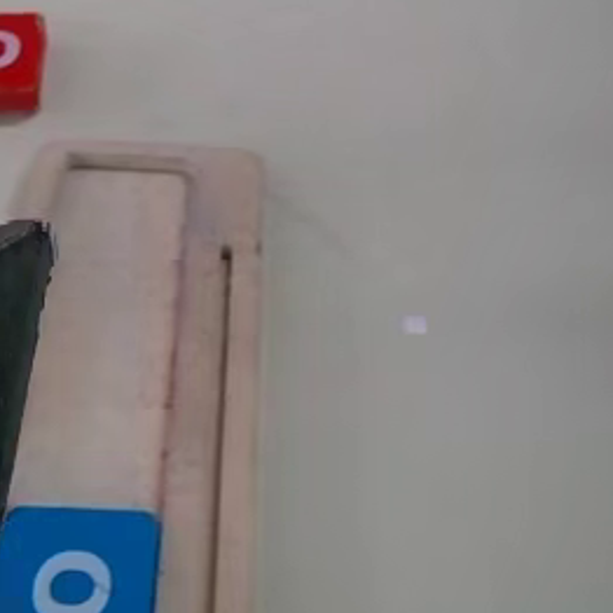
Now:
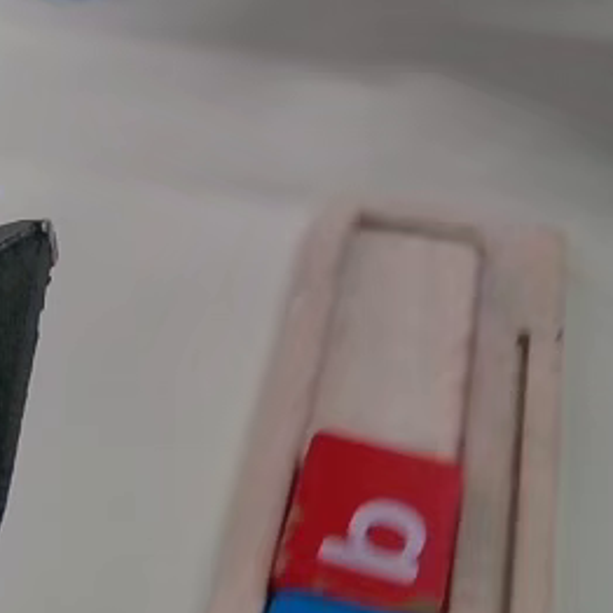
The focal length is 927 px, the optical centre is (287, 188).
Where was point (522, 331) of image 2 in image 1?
[226, 247]
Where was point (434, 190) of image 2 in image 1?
[142, 128]
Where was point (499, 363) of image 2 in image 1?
[206, 279]
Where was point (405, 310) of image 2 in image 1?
[118, 241]
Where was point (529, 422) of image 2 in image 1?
[235, 327]
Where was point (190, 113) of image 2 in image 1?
out of view
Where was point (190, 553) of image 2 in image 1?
out of view
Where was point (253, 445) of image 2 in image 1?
out of view
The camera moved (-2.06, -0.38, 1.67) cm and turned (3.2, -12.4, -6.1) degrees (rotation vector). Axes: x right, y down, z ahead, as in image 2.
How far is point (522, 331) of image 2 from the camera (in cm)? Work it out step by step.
Same point in image 1: (226, 247)
Lens distortion: small
With the camera's turn undone = (226, 247) rotated by (-3.2, 12.4, 6.1) degrees = (419, 304)
Shift in x = 419 - 522 = -103 px
Pixels from centre = 419 - 287 = 132 px
Depth = (focal length * move right - pixels from centre * move ahead) / shift = (927 * (-2.06) - 132 * 1.67) / (-103) = (-1909.62 - 220.44) / (-103) = -2130.06 / (-103) = 20.7 cm
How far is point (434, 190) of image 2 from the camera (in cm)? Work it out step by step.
Same point in image 1: (142, 128)
Lens distortion: small
With the camera's turn undone = (142, 128) rotated by (-3.2, 12.4, 6.1) degrees = (348, 176)
Shift in x = 348 - 434 = -86 px
Pixels from centre = 348 - 287 = 61 px
Depth = (focal length * move right - pixels from centre * move ahead) / shift = (927 * (-2.06) - 61 * 1.67) / (-86) = (-1909.62 - 101.87) / (-86) = -2011.49 / (-86) = 23.4 cm
